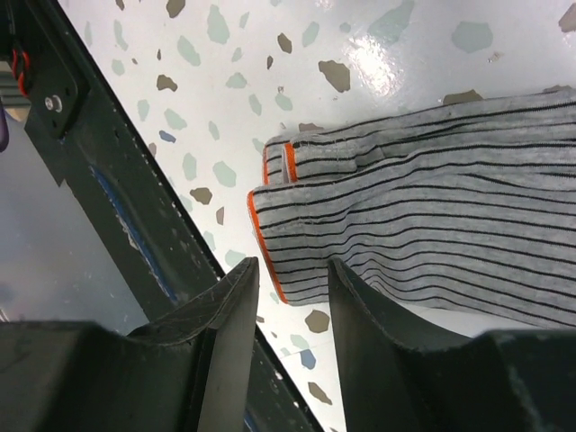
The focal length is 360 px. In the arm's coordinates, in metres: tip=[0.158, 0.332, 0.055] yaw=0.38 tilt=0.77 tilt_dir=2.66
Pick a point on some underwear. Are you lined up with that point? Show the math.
Underwear: pixel (423, 225)
Where the gripper would land if it went straight down: (312, 250)
Gap right in the picture ≈ 0.044 m
Gap up in the picture ≈ 0.016 m
Picture right, in the arm's axes = (cos(yaw), sin(yaw)) = (cos(0.38), sin(0.38)) = (0.929, 0.371)
Picture up, in the arm's axes = (-sin(yaw), cos(yaw)) = (-0.371, 0.929)
Move = gap right × picture right + gap up × picture up = 0.044 × (0.929, 0.371) + 0.016 × (-0.371, 0.929) = (0.035, 0.031) m
Goal = tip + move = (0.158, 0.332) + (0.035, 0.031) = (0.193, 0.363) m
Length of the move = √(0.035² + 0.031²) = 0.047 m
Lined up (within 0.02 m)? 0.047 ≥ 0.02, so no
